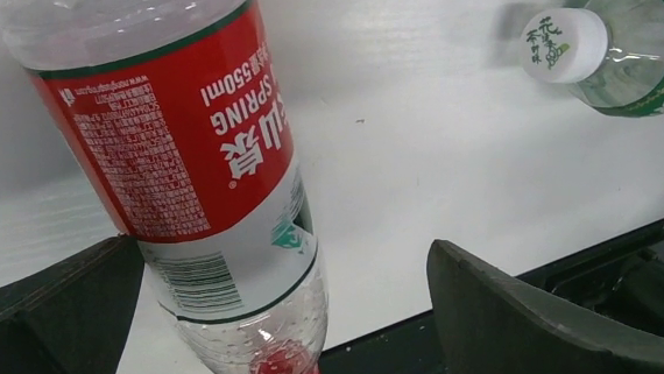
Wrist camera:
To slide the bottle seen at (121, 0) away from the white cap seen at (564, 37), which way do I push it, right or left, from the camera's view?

left

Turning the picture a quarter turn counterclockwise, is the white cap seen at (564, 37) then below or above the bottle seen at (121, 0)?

above

